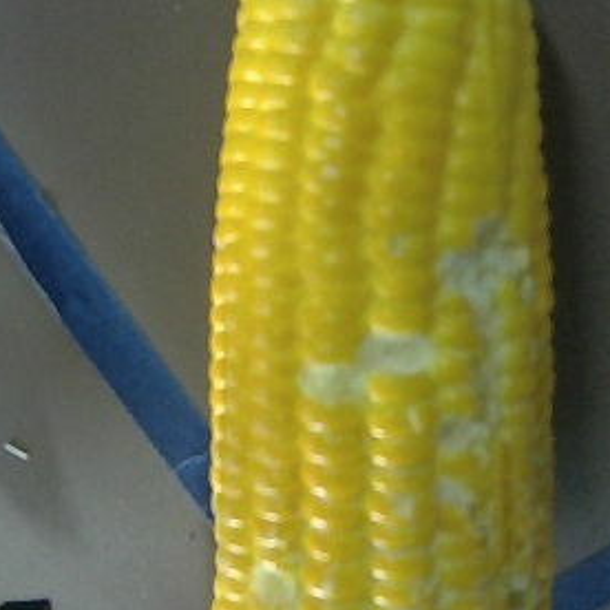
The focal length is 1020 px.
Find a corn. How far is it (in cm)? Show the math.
Position in the image: (385, 478)
Edge pixels: (215, 245), (547, 245)
Apparent size = 547 − 215 = 332 px
True size ≈ 4.5 cm
Distance = focal length × true size / apparent size = 1020 × 4.5 / 332 = 13.8 cm
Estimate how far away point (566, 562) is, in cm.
18.4
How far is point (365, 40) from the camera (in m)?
0.124
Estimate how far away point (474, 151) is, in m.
0.127
